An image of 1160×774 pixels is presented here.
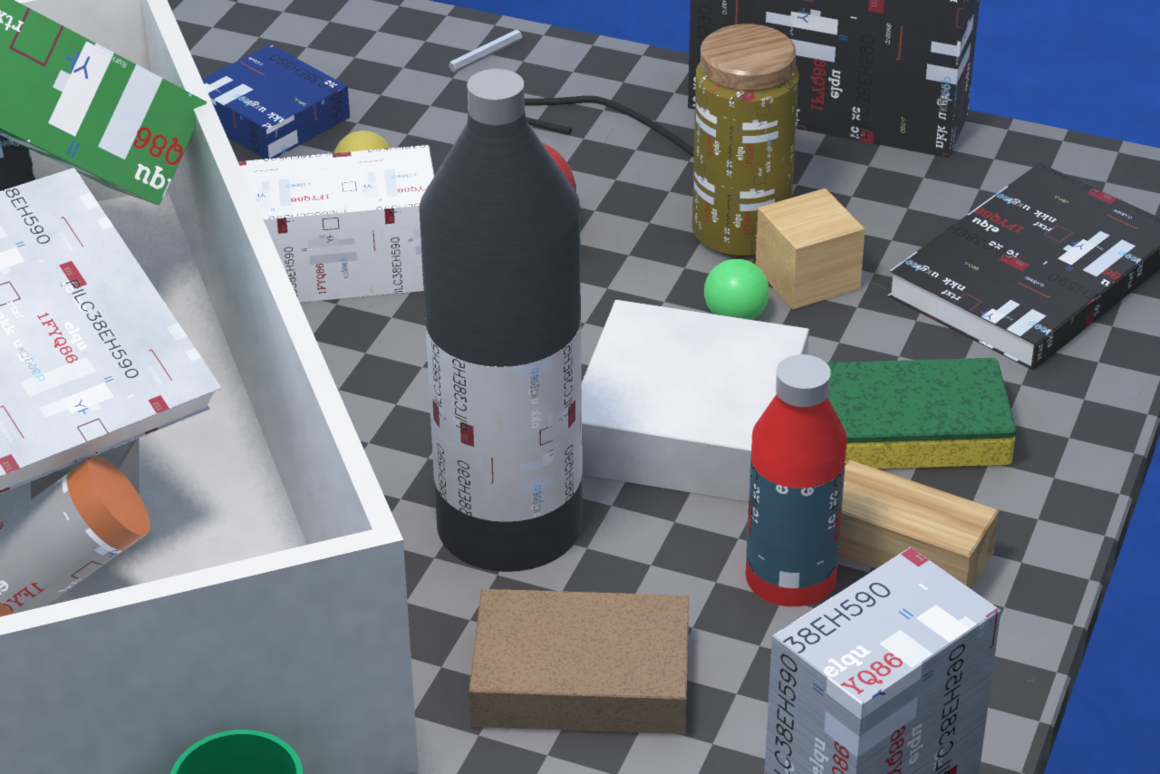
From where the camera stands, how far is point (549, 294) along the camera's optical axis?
1.409 m

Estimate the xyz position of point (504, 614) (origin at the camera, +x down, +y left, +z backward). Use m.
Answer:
(0.128, 0.043, -1.458)

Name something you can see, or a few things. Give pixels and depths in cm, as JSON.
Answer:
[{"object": "bottle", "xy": [503, 338], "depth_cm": 141.7}]

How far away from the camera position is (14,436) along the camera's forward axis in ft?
4.606

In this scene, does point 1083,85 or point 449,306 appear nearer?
point 449,306

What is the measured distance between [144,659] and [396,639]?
0.132 m

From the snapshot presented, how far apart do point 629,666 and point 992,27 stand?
7.735 ft

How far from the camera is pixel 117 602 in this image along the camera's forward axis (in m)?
1.264

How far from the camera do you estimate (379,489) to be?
1.328 m

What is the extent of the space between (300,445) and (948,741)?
0.415 m

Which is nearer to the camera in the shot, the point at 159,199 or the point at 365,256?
the point at 159,199

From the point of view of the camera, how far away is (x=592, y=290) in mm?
1740

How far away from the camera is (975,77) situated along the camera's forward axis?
352.1 centimetres

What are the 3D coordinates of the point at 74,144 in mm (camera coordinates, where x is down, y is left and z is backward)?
(-147, 306, -1566)

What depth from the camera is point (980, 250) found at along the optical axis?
1.736 metres

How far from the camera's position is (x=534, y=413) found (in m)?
1.455

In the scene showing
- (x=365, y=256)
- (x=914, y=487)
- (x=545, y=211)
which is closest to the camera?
(x=545, y=211)

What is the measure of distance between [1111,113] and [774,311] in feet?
6.070
